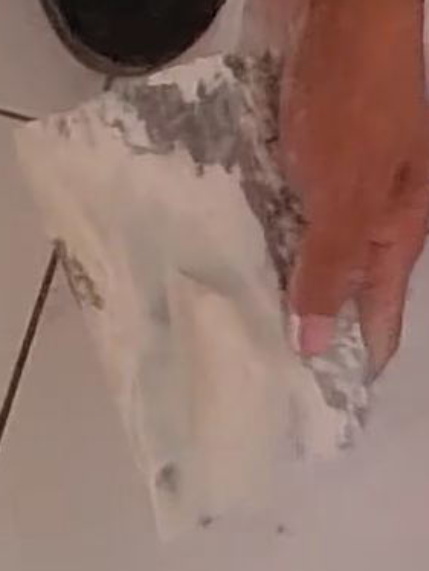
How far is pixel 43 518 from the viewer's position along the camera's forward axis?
466 millimetres

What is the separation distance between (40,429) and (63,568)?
0.08m

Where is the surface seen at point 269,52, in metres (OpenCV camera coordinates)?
(0.017, -0.076, 0.301)

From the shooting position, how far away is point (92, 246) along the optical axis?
10.56 inches

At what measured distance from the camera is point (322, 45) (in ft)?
0.92

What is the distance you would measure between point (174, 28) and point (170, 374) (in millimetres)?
230

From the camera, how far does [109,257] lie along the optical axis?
0.27 meters

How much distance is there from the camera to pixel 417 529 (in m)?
0.42

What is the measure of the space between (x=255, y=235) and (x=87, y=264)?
0.06 metres

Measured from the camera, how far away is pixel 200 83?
0.29m

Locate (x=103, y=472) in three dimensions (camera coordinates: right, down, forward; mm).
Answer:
(-60, 101, 463)

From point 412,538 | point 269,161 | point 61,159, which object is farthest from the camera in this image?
point 412,538

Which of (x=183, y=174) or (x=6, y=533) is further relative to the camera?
(x=6, y=533)

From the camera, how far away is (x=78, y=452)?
1.533 ft

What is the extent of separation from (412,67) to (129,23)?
0.688 feet

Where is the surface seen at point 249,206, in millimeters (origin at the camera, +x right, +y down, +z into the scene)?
(11, -26, 298)

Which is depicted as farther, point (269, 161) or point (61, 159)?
point (269, 161)

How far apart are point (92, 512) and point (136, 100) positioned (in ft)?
0.86

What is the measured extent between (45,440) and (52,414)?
1.5 centimetres

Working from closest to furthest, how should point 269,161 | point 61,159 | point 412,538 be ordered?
1. point 61,159
2. point 269,161
3. point 412,538

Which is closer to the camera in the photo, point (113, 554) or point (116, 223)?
point (116, 223)

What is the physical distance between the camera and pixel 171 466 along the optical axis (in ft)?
0.96

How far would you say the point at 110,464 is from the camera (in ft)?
1.51
